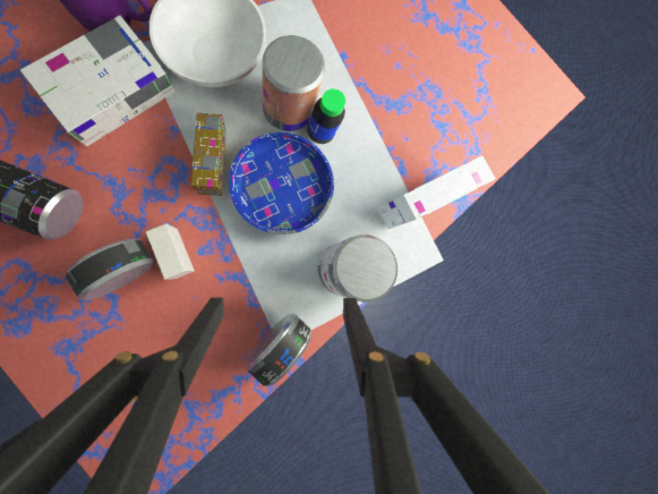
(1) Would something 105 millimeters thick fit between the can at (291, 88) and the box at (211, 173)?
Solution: No
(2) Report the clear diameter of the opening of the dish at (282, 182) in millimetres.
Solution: 135
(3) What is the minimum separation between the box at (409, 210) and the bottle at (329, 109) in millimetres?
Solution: 122
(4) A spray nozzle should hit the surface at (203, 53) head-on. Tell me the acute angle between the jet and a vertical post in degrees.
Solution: 0
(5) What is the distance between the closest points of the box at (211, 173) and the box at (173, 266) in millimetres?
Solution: 55
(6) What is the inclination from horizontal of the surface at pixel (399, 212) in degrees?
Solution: 90
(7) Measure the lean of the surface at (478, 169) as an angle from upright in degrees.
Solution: 90
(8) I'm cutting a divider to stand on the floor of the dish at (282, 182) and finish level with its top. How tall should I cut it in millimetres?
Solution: 18
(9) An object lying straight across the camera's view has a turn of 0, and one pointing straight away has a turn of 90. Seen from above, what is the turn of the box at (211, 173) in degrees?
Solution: 89
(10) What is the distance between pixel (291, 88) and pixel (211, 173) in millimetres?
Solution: 142
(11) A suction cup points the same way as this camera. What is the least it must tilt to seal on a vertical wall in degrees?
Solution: 78
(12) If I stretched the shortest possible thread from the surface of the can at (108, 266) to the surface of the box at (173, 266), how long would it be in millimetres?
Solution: 8
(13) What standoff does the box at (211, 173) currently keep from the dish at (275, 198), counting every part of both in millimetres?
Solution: 11
